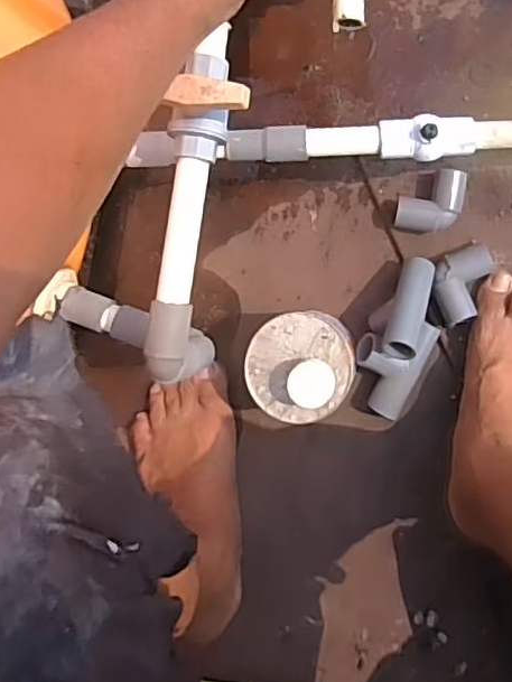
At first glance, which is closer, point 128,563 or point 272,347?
point 128,563

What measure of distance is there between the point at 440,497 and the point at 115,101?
53.6 centimetres

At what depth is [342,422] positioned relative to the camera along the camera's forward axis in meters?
0.688

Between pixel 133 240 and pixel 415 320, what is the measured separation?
1.095 ft

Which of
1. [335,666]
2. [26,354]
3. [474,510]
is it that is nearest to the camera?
[26,354]

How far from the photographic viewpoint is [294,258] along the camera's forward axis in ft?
2.296

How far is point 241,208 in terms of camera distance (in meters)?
0.706

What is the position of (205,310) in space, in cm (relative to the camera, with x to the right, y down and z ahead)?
(-5.3, -3.9, 72.1)

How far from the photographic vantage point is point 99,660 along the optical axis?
30.8cm

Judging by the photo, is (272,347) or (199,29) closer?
(199,29)

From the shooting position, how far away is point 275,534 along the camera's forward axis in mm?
723

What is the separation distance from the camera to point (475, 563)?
0.686 metres

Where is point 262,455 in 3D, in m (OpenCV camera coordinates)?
(0.011, 0.111, 0.717)

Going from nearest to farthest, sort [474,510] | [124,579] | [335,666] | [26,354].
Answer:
[124,579], [26,354], [474,510], [335,666]

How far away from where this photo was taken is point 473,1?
638 mm

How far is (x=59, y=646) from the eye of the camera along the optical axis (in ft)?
0.944

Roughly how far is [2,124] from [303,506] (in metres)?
0.550

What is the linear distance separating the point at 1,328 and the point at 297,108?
501 millimetres

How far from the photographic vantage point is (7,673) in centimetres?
27.1

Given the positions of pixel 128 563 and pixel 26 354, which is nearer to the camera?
pixel 128 563

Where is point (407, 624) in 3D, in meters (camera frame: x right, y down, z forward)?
(0.154, 0.269, 0.697)

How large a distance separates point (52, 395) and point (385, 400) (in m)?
0.370

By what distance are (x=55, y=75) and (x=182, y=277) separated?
0.262 meters
